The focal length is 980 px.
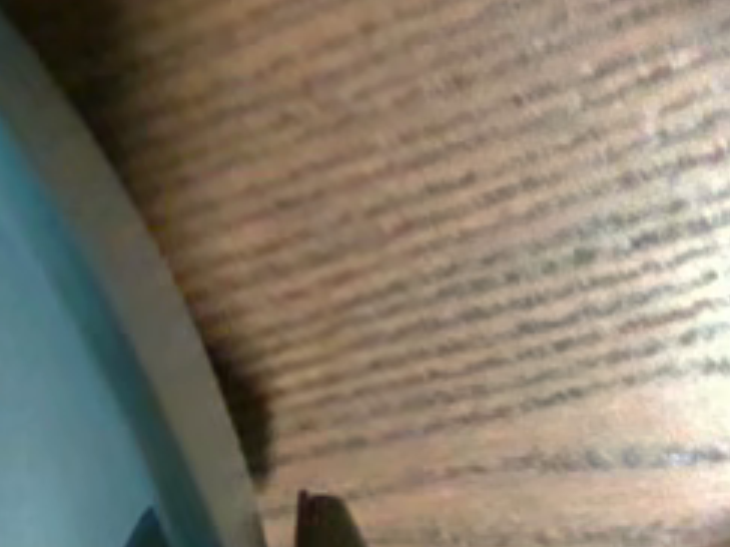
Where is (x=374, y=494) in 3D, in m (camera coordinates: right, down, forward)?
(0.001, 0.024, 0.108)

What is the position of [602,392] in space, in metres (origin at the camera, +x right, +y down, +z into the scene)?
(0.023, 0.012, 0.103)

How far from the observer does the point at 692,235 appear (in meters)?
0.095

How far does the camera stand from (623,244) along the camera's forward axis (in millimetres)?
96

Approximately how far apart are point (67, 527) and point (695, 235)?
0.071m

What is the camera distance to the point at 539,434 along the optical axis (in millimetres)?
105

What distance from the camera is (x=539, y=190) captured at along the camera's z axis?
0.093 meters

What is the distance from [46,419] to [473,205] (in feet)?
0.158

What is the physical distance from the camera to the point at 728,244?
3.78 inches

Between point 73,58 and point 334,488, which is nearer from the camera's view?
point 73,58

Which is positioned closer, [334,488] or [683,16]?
[683,16]

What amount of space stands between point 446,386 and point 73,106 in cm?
4.6

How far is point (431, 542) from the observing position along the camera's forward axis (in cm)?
11.1

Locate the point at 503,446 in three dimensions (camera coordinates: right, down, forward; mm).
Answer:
(14, 18, 106)

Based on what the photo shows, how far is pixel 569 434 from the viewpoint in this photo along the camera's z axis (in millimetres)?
105

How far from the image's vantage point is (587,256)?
9.6cm

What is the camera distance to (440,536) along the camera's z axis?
111mm
